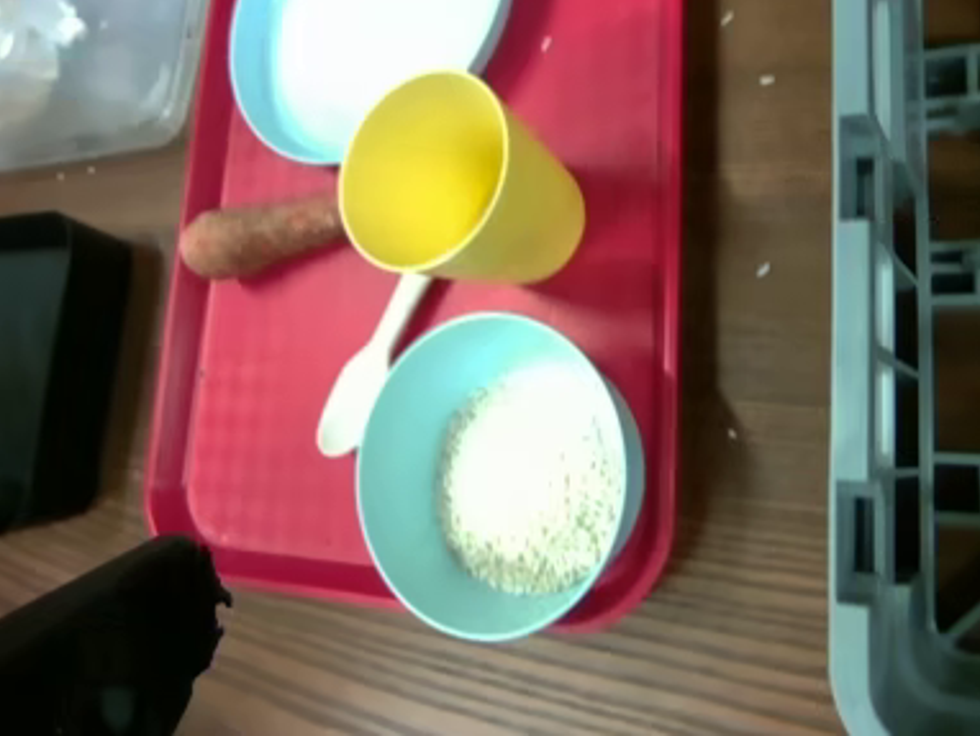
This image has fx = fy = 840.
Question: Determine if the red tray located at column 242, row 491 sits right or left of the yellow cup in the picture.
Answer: left

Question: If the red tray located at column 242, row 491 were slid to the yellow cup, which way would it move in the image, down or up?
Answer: up

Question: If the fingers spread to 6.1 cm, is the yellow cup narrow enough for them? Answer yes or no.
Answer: no

